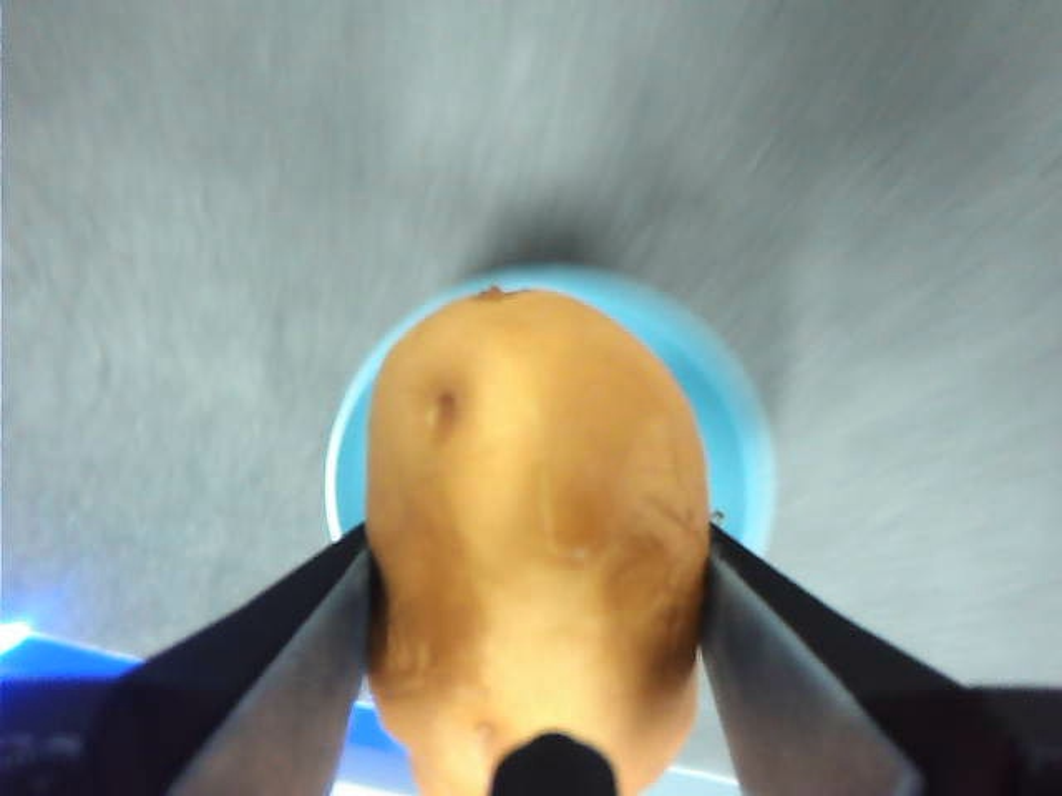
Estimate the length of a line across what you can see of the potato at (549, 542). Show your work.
True span ~ 5.0 cm
Edges: (369, 542), (707, 542)
Span in the image = 707 - 369 = 338 px
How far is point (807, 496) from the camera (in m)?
0.270
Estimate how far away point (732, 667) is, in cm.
11.0
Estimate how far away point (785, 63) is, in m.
0.249
